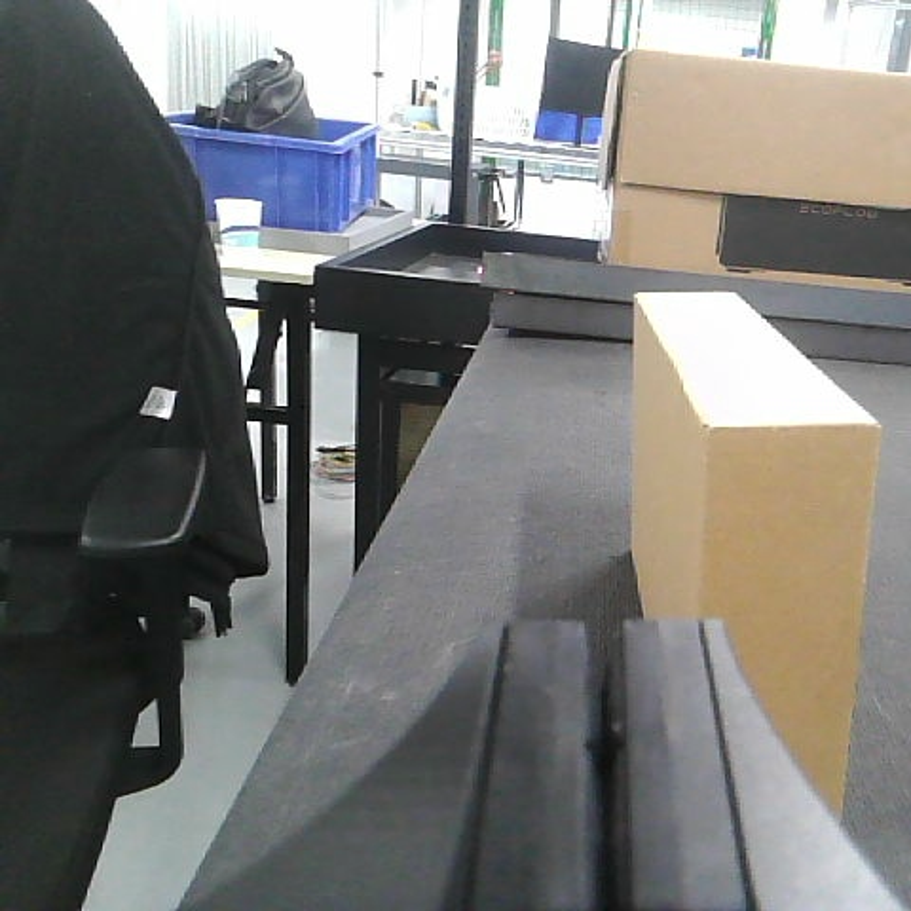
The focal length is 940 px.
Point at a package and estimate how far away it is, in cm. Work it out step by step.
Position in the image: (887, 181)
Edge pixels: (826, 282), (845, 71)
Size in pixels = sqrt((845 - 826)**2 + (282 - 71)**2) = 212 px
True size ~ 21.3 cm
Depth = focal length * true size / size in pixels = 940 * 21.3 / 212 = 94.4 cm
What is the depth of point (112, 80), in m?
0.91
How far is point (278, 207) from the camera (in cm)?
160.1
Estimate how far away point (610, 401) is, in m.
0.81
